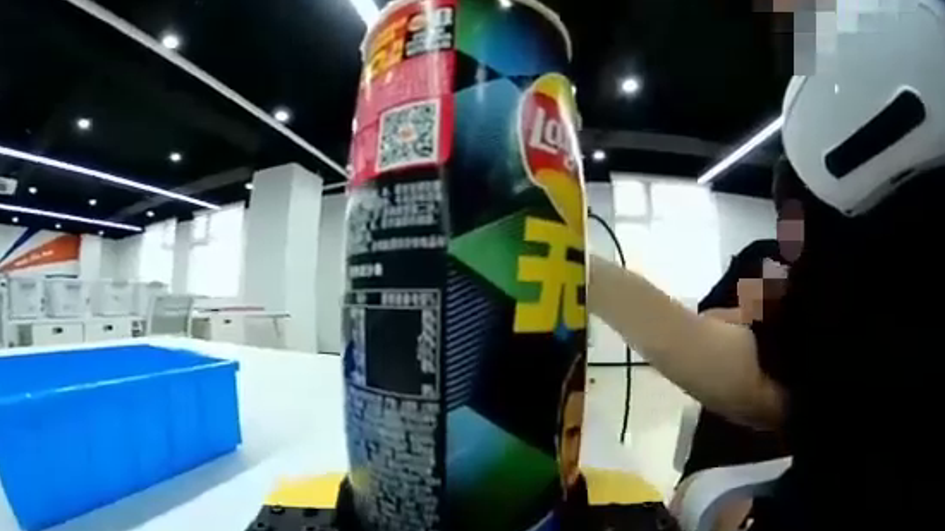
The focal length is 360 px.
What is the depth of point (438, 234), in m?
0.068
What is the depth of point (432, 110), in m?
0.068
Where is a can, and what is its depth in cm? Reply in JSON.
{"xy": [463, 294], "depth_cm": 6.8}
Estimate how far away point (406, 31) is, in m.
0.070
